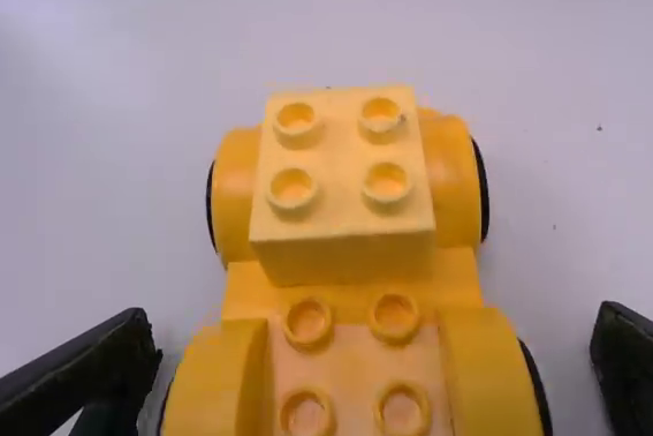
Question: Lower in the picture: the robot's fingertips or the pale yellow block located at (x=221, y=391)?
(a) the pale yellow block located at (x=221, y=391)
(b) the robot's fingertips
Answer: (a) the pale yellow block located at (x=221, y=391)

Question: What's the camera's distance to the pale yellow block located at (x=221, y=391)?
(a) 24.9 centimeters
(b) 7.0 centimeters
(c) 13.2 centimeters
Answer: (b) 7.0 centimeters

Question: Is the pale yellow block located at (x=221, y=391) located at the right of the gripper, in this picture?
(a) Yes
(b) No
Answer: (b) No

